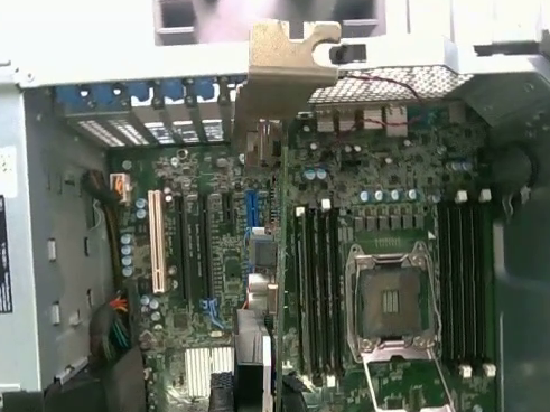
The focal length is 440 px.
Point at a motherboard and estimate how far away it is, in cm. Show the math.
Position in the image: (361, 239)
Endpoints: (127, 301), (491, 279)
Size in pixels = sqrt((491 - 127)^2 + (301 - 279)^2) = 365 px
Physical size: about 31.1 cm
Distance from the camera = focal length * physical size / size in pixels = 440 * 31.1 / 365 = 37.5 cm
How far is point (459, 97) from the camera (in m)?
0.335
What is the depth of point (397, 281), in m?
0.380
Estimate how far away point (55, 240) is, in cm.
26.8
